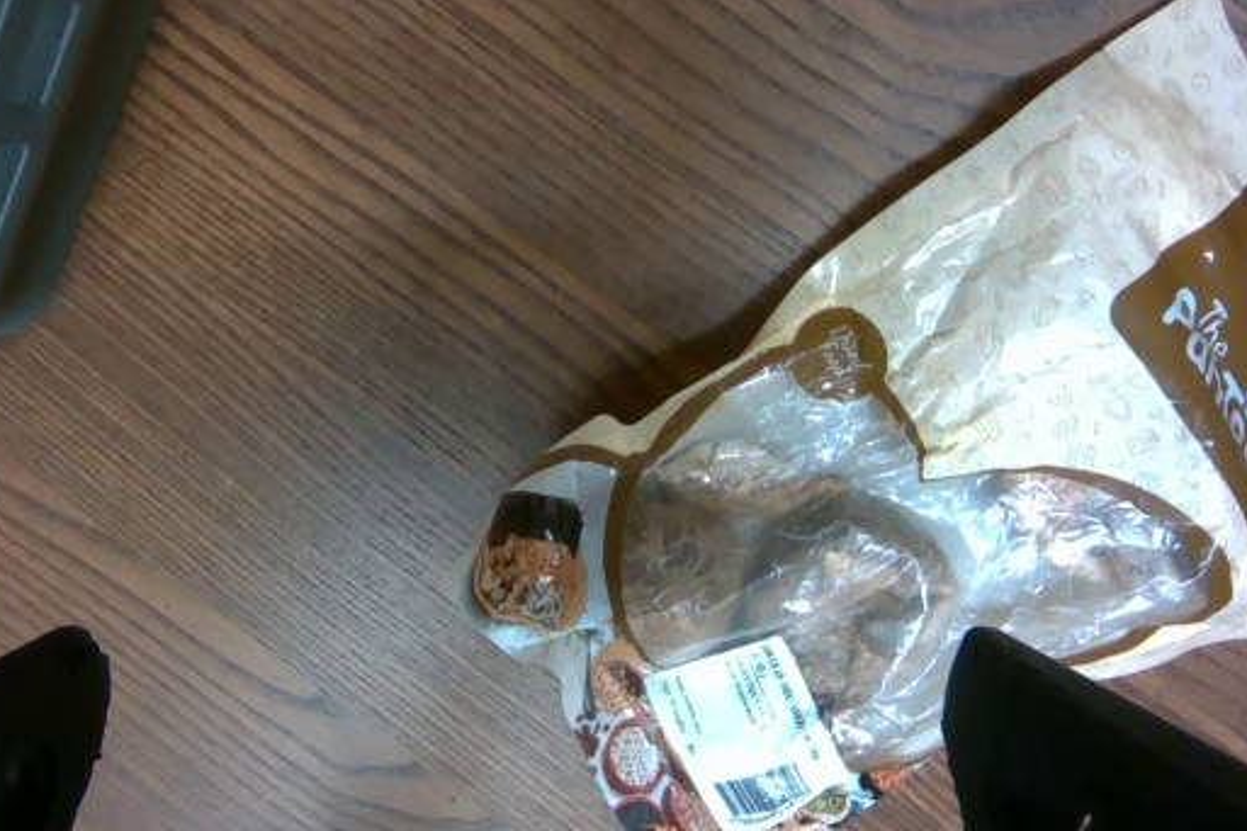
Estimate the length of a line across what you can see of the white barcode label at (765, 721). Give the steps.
Physical size ≈ 4.1 cm
Endpoints: (680, 767), (813, 697)
Size in the image = √((813 − 680)² + (767 − 697)²) = 150 px
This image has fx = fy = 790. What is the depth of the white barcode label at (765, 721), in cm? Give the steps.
Depth = focal length × physical size ÷ size in the image = 790 × 4.1 ÷ 150 = 21.6 cm
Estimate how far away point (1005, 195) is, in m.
0.177
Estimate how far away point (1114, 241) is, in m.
0.172
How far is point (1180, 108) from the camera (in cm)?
17.7
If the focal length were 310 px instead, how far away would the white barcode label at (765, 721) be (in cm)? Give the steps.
Depth = focal length × physical size ÷ size in the image = 310 × 4.1 ÷ 150 = 8.5 cm
